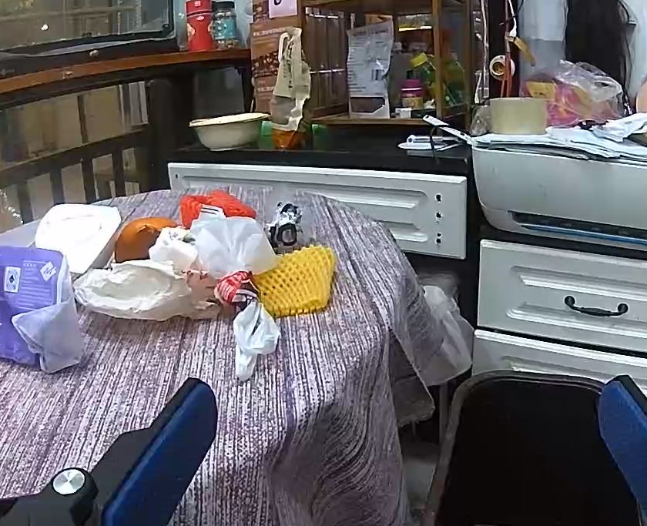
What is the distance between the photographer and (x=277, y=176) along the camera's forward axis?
38.48 inches

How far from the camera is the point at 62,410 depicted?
29.0 cm

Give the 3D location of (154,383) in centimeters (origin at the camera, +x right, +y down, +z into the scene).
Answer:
(-12.4, 8.5, 31.9)

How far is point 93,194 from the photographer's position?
163.4cm

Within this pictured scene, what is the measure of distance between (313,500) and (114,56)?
117.9cm

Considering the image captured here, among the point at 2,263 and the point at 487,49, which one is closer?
the point at 2,263

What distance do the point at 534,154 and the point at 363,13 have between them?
631mm

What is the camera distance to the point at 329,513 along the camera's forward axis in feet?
1.060

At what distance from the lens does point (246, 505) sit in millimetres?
242

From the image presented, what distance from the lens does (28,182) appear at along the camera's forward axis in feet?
4.607

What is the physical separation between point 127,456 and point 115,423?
0.747 feet

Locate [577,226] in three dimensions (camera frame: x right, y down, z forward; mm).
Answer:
(397, -57, 670)

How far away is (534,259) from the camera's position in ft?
2.420

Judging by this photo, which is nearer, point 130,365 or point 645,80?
point 130,365

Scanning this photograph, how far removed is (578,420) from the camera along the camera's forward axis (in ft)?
1.663

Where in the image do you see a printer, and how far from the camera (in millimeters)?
[599, 206], 616 millimeters

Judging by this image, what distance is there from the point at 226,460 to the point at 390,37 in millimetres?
957

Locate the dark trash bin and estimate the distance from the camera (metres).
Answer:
(531, 493), 0.580 metres

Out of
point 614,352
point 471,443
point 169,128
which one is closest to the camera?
point 471,443

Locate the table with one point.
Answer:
(268, 430)
